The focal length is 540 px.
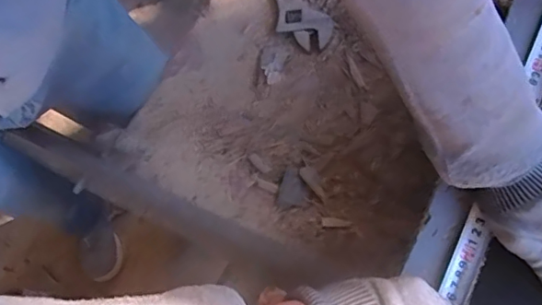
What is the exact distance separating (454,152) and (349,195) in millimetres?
200

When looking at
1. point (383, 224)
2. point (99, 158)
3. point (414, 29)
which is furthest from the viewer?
point (99, 158)

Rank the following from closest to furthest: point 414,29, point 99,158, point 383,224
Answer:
1. point 414,29
2. point 383,224
3. point 99,158

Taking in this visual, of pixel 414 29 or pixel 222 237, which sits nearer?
pixel 414 29

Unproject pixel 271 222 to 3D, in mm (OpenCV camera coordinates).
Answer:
(1, 79, 620)

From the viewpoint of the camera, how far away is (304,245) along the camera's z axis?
60.8 cm

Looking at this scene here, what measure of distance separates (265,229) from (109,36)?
11.49 inches

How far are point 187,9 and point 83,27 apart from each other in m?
1.11

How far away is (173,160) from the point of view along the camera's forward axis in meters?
0.68

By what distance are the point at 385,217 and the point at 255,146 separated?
0.599ft

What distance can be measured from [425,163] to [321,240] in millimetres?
143

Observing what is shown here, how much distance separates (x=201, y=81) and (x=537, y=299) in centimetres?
48.6

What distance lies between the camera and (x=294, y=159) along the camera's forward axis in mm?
662

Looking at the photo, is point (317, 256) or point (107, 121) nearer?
point (317, 256)

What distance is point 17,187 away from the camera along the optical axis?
33.64 inches

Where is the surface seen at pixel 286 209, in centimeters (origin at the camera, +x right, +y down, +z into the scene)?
(1.8, 6.4, 61.8)

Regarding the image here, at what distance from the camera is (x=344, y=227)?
0.60 meters

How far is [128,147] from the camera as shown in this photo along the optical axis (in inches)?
27.38

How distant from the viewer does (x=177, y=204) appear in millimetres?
646

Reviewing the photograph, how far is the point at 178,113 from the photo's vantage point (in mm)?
733

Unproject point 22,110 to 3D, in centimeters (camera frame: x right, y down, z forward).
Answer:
(-29.6, -5.1, 64.3)

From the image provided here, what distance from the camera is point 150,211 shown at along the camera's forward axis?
676 mm

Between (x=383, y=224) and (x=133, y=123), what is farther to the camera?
(x=133, y=123)
